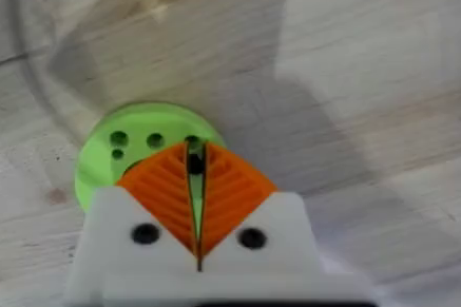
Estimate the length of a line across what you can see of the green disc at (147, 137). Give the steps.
Actual size ≈ 7.5 cm
Endpoints: (73, 173), (198, 114)
Apparent size = √((198 - 73)² + (173 - 114)²) = 138 px
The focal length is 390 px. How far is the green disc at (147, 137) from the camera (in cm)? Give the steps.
Depth = focal length · actual size / apparent size = 390 · 7.5 / 138 = 21.2 cm
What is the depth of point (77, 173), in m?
0.210
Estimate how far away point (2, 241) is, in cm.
25.2
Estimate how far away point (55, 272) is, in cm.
26.4
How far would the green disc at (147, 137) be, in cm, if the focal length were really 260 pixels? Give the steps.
Depth = focal length · actual size / apparent size = 260 · 7.5 / 138 = 14.1 cm
